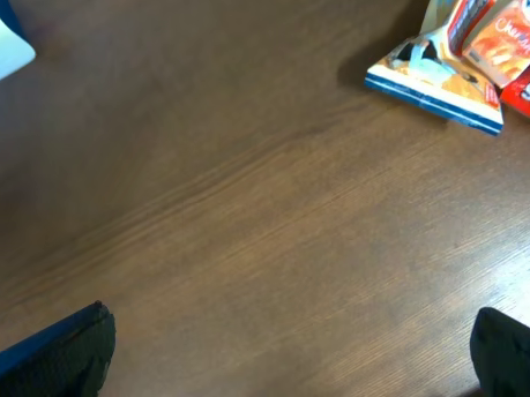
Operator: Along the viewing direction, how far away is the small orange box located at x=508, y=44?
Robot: Maybe 0.345 m.
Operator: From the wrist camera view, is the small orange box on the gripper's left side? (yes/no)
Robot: no
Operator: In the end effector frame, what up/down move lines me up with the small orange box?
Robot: 0.050 m up in the wrist view.
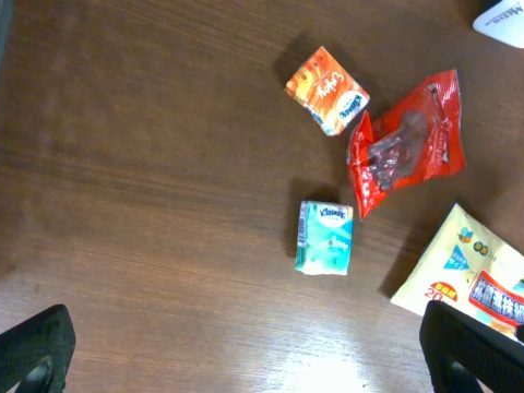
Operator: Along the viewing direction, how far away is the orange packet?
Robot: Maybe 0.351 m.
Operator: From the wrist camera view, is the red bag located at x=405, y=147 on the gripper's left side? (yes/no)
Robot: no
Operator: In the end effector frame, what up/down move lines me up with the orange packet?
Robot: 0.015 m up in the wrist view.
